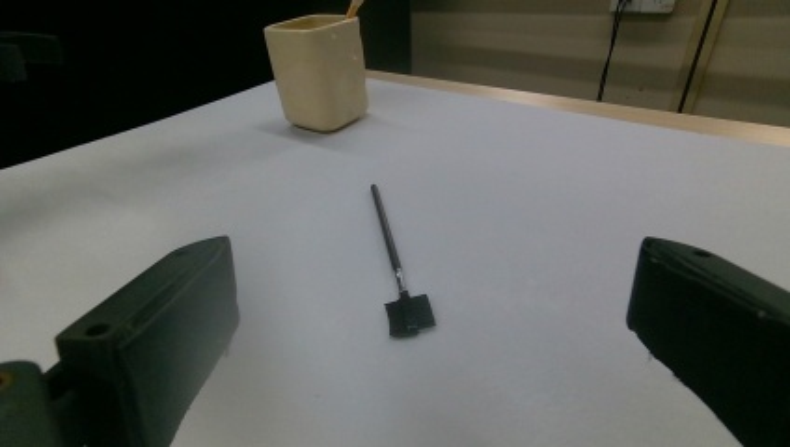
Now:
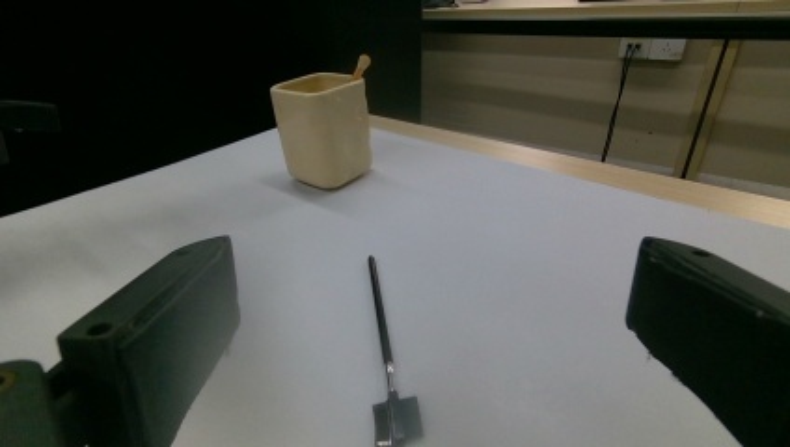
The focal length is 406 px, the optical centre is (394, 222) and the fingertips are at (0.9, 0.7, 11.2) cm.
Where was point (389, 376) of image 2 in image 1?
[399, 280]
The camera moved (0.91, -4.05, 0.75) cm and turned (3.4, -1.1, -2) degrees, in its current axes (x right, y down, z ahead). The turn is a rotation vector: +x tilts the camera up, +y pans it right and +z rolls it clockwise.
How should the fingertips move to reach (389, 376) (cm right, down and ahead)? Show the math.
Same point in image 1: (399, 280)
Lens distortion: small
Corrected for the turn = (399, 280) rotated by (-3.4, 1.1, 2) degrees = (404, 305)
Parallax in y = 305 - 376 = -71 px
Pixels from centre = 305 - 222 = 83 px
Depth = (focal length × move down - pixels from centre × move ahead) / parallax = (406 × (-4.05) - 83 × 0.75) / (-71) = (-1644.3 - 62.25) / (-71) = -1706.55 / (-71) = 24.0 cm
Right of the camera = (x - centre x) × depth / focal length = (389 - 394) × 24.0 / 406 = -0.3 cm
Down from the camera = (y - centre y) × depth / focal length = (376 - 222) × 24.0 / 406 = 9.1 cm
Offset = (right, down, depth) - fingertips = (-0.3, 9.1, 24.0) - (0.9, 0.7, 11.2) = (-1.2, 8.4, 12.8) cm
Between the fingers? no
